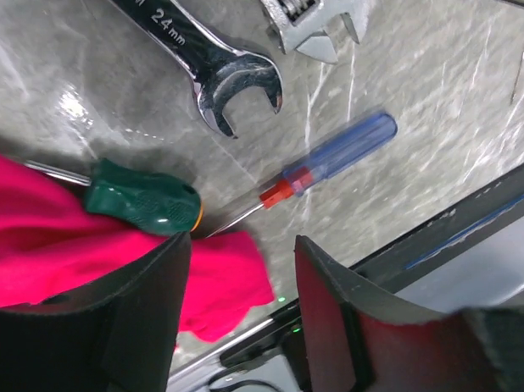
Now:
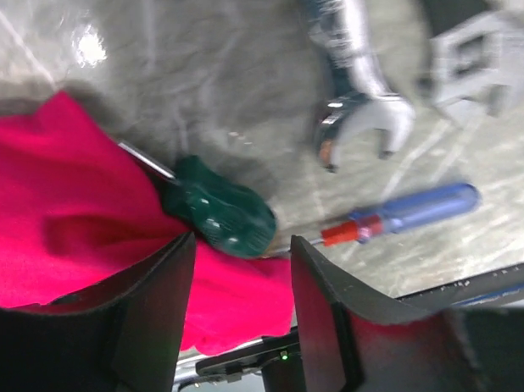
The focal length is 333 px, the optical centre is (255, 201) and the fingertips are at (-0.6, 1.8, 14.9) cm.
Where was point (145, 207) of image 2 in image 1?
[66, 211]
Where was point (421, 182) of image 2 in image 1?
[337, 124]
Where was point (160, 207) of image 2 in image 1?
[82, 209]
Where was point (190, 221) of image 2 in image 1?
[112, 213]
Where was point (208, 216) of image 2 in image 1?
[124, 204]
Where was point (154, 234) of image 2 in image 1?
[84, 233]
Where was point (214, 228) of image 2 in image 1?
[134, 213]
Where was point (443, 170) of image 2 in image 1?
[351, 107]
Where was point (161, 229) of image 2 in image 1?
[89, 227]
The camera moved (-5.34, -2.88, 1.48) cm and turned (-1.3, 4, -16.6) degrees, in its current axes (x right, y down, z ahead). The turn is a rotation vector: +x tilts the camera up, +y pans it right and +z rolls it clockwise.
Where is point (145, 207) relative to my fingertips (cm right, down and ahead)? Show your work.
In image 1: (66, 211)
Lens distortion: small
Without the rotation = (66, 211) rotated by (1.3, -4, 16.6) degrees = (40, 144)
Disparity in x = 40 - 145 = -105 px
Pixels from centre = 40 - 255 = -215 px
Depth = (focal length · move right - pixels from centre · move ahead) / disparity = (333 · (-5.34) - (-215) · 1.48) / (-105) = (-1778.22 - (-318.2)) / (-105) = -1460.02 / (-105) = 13.9 cm
Right of the camera = (x - centre x) · depth / focal length = (145 - 255) · 13.9 / 333 = -4.6 cm
Down from the camera = (y - centre y) · depth / focal length = (207 - 201) · 13.9 / 333 = 0.3 cm
Offset = (right, down, depth) - fingertips = (-4.6, 0.3, 13.9) - (-0.6, 1.8, 14.9) = (-4.0, -1.5, -1.0) cm
Would the fingertips close on that exact spot? maybe
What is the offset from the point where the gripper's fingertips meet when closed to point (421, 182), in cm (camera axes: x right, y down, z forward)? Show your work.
In image 1: (337, 124)
Lens distortion: small
Without the rotation = (337, 124) rotated by (1.3, -4, 16.6) degrees = (333, 141)
Disparity in x = 333 - 421 = -88 px
Pixels from centre = 333 - 255 = 78 px
Depth = (focal length · move right - pixels from centre · move ahead) / disparity = (333 · (-5.34) - 78 · 1.48) / (-88) = (-1778.22 - 115.44) / (-88) = -1893.66 / (-88) = 21.5 cm
Right of the camera = (x - centre x) · depth / focal length = (421 - 255) · 21.5 / 333 = 10.7 cm
Down from the camera = (y - centre y) · depth / focal length = (182 - 201) · 21.5 / 333 = -1.2 cm
Offset = (right, down, depth) - fingertips = (10.7, -1.2, 21.5) - (-0.6, 1.8, 14.9) = (11.3, -3.0, 6.6) cm
Would the fingertips close on that exact spot? no
